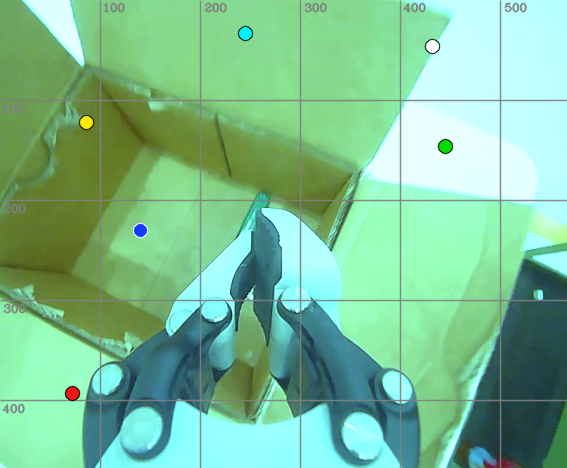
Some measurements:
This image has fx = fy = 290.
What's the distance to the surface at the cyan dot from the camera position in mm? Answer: 217 millimetres
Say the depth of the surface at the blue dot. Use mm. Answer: 402 millimetres
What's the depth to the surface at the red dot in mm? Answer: 209 millimetres
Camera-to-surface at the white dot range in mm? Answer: 193 millimetres
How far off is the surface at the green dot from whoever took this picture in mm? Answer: 451 millimetres
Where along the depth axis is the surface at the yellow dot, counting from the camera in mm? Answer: 305 millimetres
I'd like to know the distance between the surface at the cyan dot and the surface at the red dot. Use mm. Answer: 311 millimetres
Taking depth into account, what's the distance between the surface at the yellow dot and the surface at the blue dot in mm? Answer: 156 millimetres
